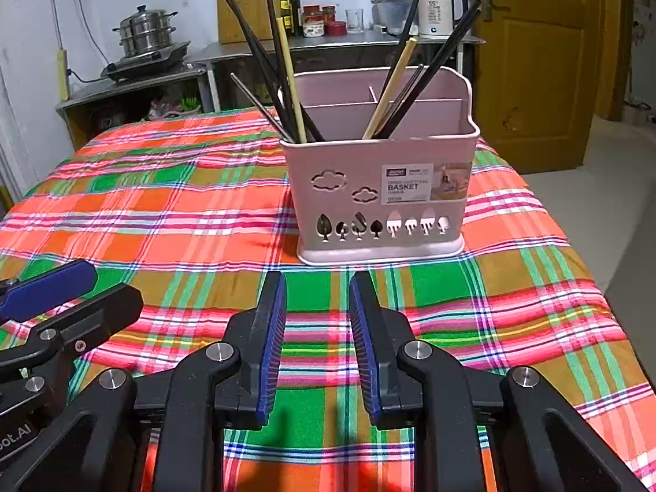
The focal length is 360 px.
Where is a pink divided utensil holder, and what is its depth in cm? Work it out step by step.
Pixel: (370, 200)
Endpoints: (288, 171), (472, 160)
Span in pixels = sqrt((472 - 288)^2 + (171 - 160)^2) = 184 px
Physical span: about 13.5 cm
Distance from the camera = focal length * physical span / span in pixels = 360 * 13.5 / 184 = 26.4 cm
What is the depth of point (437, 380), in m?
0.066
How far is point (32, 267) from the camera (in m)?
0.307
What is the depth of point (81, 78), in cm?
138.1
